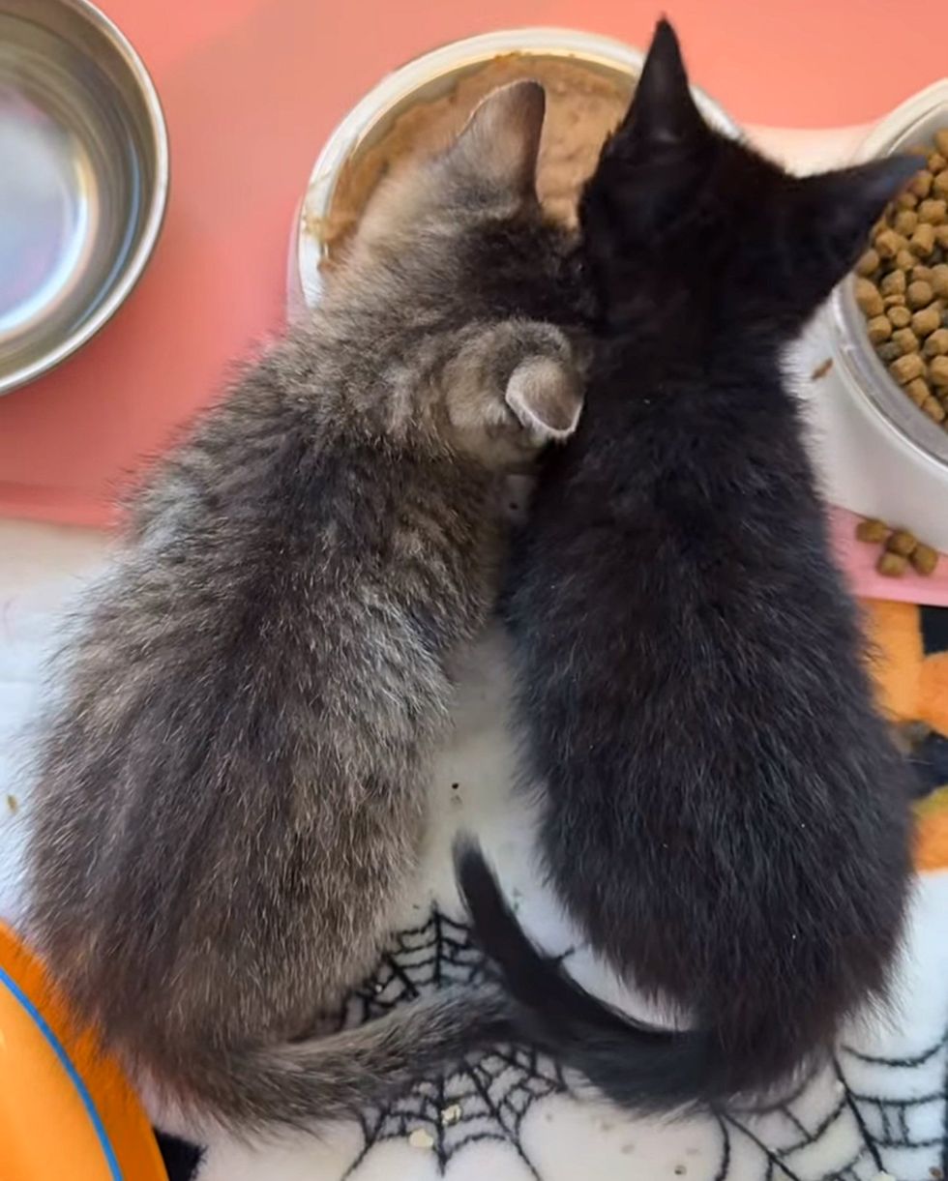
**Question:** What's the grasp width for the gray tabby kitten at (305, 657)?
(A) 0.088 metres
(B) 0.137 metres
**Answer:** (A)

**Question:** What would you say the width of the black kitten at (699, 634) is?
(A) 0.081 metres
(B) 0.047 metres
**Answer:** (A)

